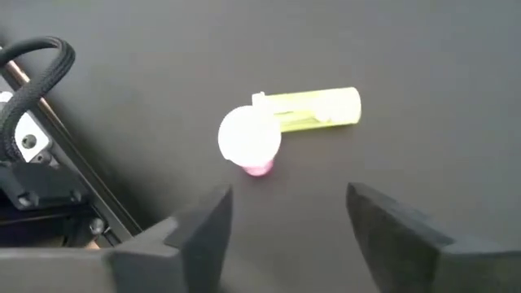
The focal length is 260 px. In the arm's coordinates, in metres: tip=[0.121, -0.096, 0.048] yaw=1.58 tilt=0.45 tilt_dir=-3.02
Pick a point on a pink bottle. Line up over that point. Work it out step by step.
Pink bottle: at (250, 142)
Going straight down, the gripper lands at: (284, 188)
Offset right in the picture ≈ -0.015 m
Offset up in the picture ≈ 0.021 m
Picture right, in the arm's axes = (cos(yaw), sin(yaw)) = (cos(1.58), sin(1.58)) = (-0.009, 1.000)
Picture up, in the arm's axes = (-sin(yaw), cos(yaw)) = (-1.000, -0.009)
Move = offset right × picture right + offset up × picture up = -0.015 × (-0.009, 1.000) + 0.021 × (-1.000, -0.009) = (-0.021, -0.015) m
Goal = tip + move = (0.121, -0.096) + (-0.021, -0.015) = (0.100, -0.111) m
Distance to move = √((-0.021)² + (-0.015)²) = 0.026 m
Lined up before the move (within 0.02 m)? 0.026 ≥ 0.02, so no
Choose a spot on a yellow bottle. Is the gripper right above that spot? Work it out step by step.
Yellow bottle: at (313, 109)
Going straight down, the gripper lands at: (284, 188)
Offset right in the picture ≈ 0.018 m
Offset up in the picture ≈ 0.048 m
Picture right, in the arm's axes = (cos(yaw), sin(yaw)) = (cos(1.58), sin(1.58)) = (-0.009, 1.000)
Picture up, in the arm's axes = (-sin(yaw), cos(yaw)) = (-1.000, -0.009)
Move = offset right × picture right + offset up × picture up = 0.018 × (-0.009, 1.000) + 0.048 × (-1.000, -0.009) = (-0.048, 0.018) m
Goal = tip + move = (0.121, -0.096) + (-0.048, 0.018) = (0.073, -0.078) m
Distance to move = √((-0.048)² + 0.018²) = 0.051 m
Lined up (within 0.02 m)? 0.051 ≥ 0.02, so no
